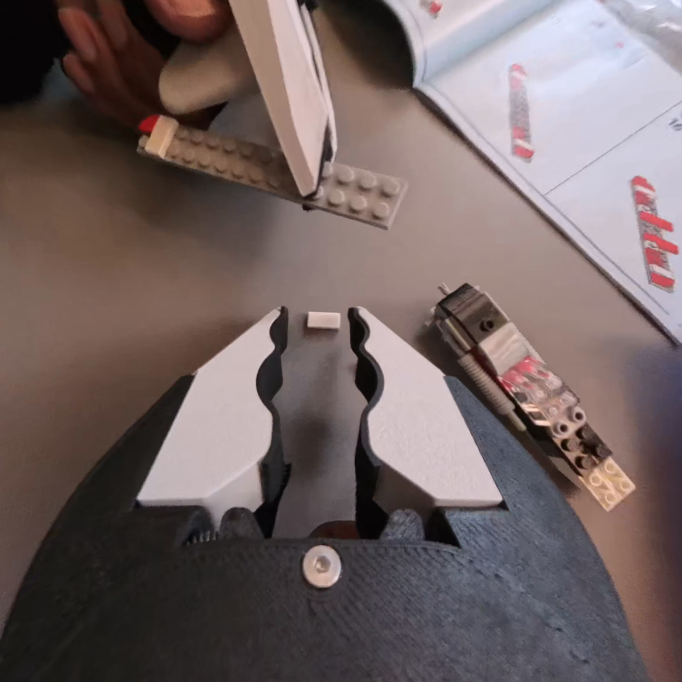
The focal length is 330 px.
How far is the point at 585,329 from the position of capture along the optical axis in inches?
6.51

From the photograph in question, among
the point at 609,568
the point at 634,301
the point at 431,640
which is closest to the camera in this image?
the point at 431,640

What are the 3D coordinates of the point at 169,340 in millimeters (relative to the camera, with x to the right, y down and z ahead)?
(-87, -1, 160)

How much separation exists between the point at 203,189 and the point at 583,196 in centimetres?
20.9

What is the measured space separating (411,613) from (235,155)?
0.143 meters

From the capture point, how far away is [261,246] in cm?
17.4

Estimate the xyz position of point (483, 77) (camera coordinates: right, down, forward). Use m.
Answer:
(0.085, -0.159, 0.202)

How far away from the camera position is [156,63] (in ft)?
0.456

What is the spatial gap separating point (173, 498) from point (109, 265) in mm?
160

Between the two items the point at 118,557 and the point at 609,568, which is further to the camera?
the point at 609,568

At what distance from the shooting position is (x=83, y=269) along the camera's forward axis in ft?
0.554

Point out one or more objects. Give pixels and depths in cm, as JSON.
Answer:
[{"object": "plate", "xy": [359, 198], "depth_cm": 10.7}, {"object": "open instruction booklet", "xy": [564, 102], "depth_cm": 19.8}, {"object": "small white tile", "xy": [324, 319], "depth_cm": 16.2}]

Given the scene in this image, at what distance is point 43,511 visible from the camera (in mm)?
139

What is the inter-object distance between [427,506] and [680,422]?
162mm

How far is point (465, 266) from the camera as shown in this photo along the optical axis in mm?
173

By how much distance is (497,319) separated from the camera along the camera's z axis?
142 millimetres

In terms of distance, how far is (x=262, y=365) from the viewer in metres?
0.097

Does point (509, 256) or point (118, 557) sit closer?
point (118, 557)
